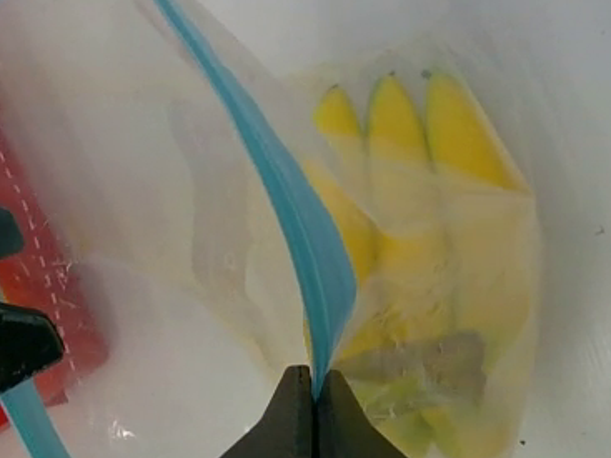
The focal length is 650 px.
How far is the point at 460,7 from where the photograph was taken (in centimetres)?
38.1

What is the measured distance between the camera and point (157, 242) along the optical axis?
0.44 meters

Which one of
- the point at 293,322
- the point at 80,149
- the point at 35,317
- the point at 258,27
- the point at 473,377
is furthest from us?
the point at 80,149

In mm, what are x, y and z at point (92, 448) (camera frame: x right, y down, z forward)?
(-149, 153, 443)

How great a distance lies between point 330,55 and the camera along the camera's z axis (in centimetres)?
40.6

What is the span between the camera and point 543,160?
35.6cm

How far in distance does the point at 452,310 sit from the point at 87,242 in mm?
256

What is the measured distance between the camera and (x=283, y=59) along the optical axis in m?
0.42

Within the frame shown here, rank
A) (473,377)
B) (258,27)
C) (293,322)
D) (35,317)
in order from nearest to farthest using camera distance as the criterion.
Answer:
(35,317)
(473,377)
(293,322)
(258,27)

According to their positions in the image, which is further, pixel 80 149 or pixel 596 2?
pixel 80 149

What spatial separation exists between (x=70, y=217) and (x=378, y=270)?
0.23m

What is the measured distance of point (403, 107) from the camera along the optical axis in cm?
36.6

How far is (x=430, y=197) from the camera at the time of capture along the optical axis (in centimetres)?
34.6

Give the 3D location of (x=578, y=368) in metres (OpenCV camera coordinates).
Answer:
(0.146, 0.075, 0.339)

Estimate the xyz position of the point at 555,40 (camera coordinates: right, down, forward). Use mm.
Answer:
(135, -101, 361)

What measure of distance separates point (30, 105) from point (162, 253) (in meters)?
0.14

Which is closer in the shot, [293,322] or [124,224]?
[293,322]

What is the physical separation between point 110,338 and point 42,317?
30.6cm

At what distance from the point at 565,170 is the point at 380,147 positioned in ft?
0.33

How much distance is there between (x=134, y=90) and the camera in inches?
17.84

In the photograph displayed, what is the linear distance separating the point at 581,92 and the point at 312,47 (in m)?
0.16

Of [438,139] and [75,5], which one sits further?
[75,5]

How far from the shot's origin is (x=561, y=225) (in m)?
0.35
